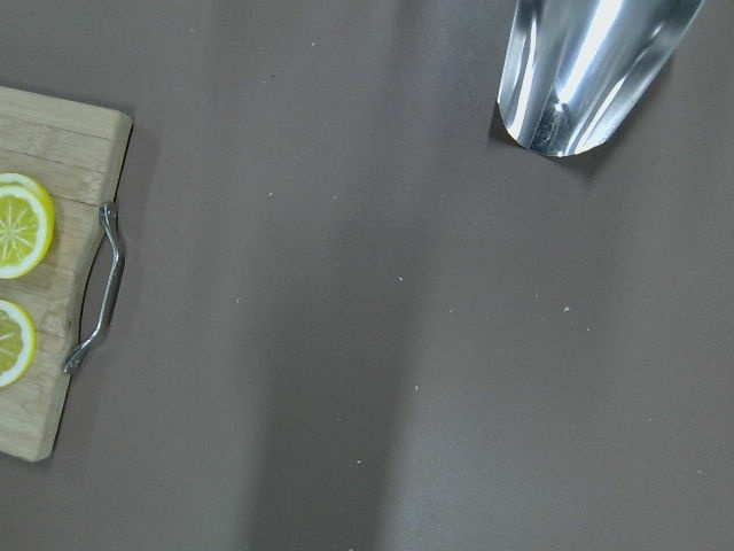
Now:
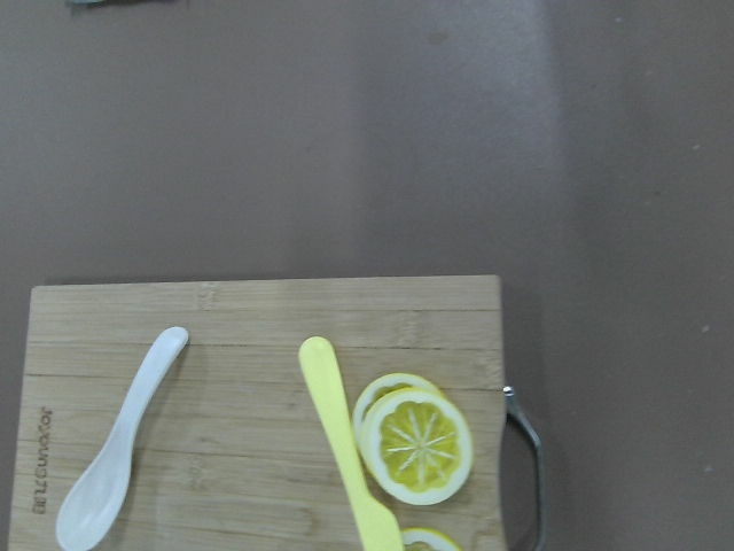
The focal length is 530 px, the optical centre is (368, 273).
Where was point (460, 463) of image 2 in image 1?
[33, 250]
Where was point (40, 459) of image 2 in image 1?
out of view
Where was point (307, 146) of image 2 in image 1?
out of view
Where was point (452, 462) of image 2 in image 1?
[28, 248]
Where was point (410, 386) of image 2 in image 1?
[20, 185]
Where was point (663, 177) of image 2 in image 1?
[280, 65]
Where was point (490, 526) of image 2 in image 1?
[58, 309]
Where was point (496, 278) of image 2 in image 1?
[118, 113]
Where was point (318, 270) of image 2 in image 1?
out of view
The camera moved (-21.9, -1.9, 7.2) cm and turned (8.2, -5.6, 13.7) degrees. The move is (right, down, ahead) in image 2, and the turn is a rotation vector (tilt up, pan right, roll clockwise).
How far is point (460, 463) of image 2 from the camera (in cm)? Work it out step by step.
Same point in image 1: (33, 250)
Lens distortion: small
Without the rotation = (33, 250) rotated by (-8.2, 5.6, -13.7) degrees = (110, 396)
Shift in x = 110 − 460 = -350 px
Pixels from centre = 110 − 368 = -258 px
Depth = (focal length × move right − pixels from centre × move ahead) / shift = (530 × (-21.9) − (-258) × 7.2) / (-350) = (-11607 − (-1857.6)) / (-350) = -9749.4 / (-350) = 27.9 cm
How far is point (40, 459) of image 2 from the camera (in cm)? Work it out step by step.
Same point in image 1: out of view, so can't triangulate
Depth ≈ 36.3 cm
